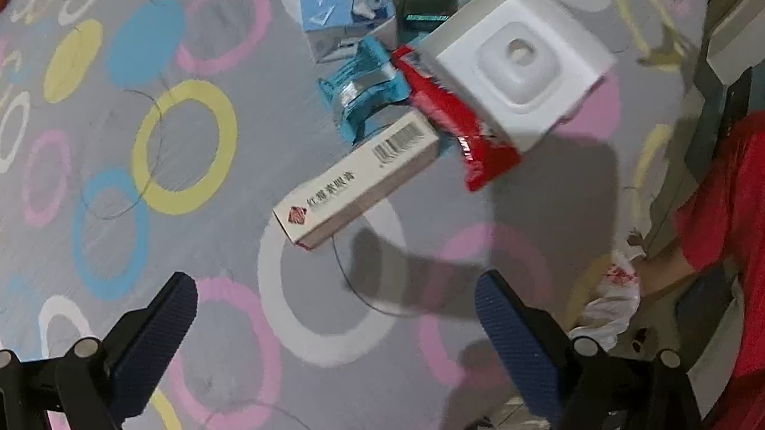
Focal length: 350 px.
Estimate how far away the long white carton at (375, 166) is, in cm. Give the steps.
Real span ≈ 10.1 cm
Opposite edges: (285, 233), (432, 126)
Span in pixels = √((432 - 285)² + (233 - 126)²) = 182 px
Distance = focal length × real span / span in pixels = 350 × 10.1 / 182 = 19.4 cm
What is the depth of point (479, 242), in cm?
19.9
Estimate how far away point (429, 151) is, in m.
0.196
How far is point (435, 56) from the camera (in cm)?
23.5
